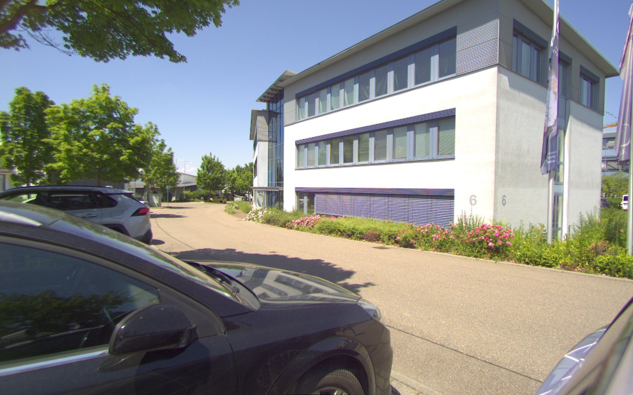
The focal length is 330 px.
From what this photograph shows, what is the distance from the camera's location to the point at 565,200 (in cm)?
1658

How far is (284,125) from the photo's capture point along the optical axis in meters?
24.4

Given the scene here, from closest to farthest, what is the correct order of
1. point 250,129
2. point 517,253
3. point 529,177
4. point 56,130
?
point 517,253 < point 529,177 < point 56,130 < point 250,129

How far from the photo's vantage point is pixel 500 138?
12155mm

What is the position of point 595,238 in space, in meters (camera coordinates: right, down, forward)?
(7.42, 1.12, 8.59)

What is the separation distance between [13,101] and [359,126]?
23.4 metres

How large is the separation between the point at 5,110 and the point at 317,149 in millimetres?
21027

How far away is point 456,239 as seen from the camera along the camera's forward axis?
9796mm

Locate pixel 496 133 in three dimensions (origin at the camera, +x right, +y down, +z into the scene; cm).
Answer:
(678, -215, 1207)

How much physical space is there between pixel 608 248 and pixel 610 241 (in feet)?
4.68

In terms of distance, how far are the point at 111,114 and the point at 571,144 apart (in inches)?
1071

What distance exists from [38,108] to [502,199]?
1123 inches

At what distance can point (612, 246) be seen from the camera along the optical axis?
779 cm

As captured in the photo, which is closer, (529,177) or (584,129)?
(529,177)

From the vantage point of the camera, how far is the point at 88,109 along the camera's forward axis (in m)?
21.1

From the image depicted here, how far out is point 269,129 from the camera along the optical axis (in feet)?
106

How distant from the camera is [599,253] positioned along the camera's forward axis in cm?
757

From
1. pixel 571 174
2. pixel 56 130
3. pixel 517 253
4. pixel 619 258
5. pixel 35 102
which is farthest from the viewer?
pixel 35 102

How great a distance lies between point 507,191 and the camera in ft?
41.1

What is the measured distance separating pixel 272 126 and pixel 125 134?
41.7ft

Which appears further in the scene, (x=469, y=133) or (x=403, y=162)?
(x=403, y=162)

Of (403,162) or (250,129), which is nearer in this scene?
(403,162)

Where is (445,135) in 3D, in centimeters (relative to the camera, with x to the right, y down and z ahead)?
(567, -240, 1397)
